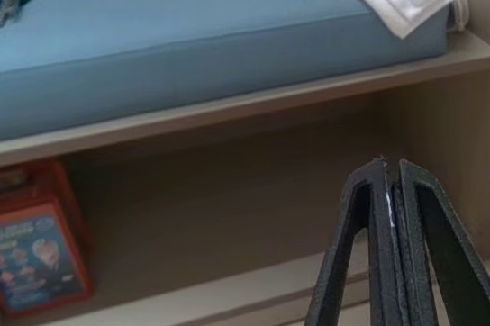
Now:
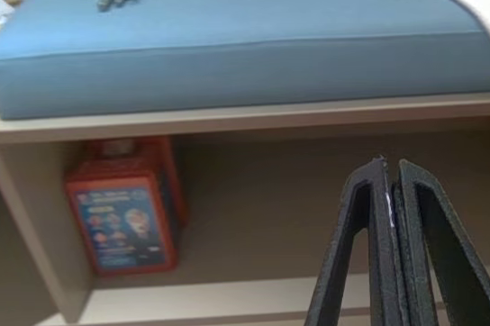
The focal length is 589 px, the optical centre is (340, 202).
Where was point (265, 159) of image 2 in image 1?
[159, 171]
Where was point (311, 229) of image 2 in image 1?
[224, 230]
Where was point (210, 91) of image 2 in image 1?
[116, 101]
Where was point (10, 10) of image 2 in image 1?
out of view
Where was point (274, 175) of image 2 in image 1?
[173, 185]
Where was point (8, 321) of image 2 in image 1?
out of view
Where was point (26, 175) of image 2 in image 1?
out of view
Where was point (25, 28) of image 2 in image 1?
out of view
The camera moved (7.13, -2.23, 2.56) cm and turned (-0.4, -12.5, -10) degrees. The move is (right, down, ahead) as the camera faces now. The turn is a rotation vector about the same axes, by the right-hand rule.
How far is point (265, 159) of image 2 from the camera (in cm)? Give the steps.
Same point in image 1: (159, 171)
Lens distortion: small
With the camera's turn undone = (159, 171) rotated by (0.4, 12.5, 10) degrees = (300, 149)
Parallax in x = 300 − 265 = 35 px
Pixels from centre = 300 − 340 = -40 px
Depth = (focal length × move right − pixels from centre × move ahead) ÷ parallax = (589 × 7.13 − (-40) × 2.56) ÷ 35 = (4199.57 − (-102.4)) ÷ 35 = 4301.97 ÷ 35 = 122.9 cm
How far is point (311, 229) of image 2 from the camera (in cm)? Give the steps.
Same point in image 1: (224, 230)
Lens distortion: small
With the camera's turn undone = (224, 230) rotated by (0.4, 12.5, 10) degrees = (351, 216)
Parallax in x = 351 − 311 = 40 px
Pixels from centre = 351 − 340 = 11 px
Depth = (focal length × move right − pixels from centre × move ahead) ÷ parallax = (589 × 7.13 − 11 × 2.56) ÷ 40 = (4199.57 − 28.16) ÷ 40 = 4171.41 ÷ 40 = 104.3 cm
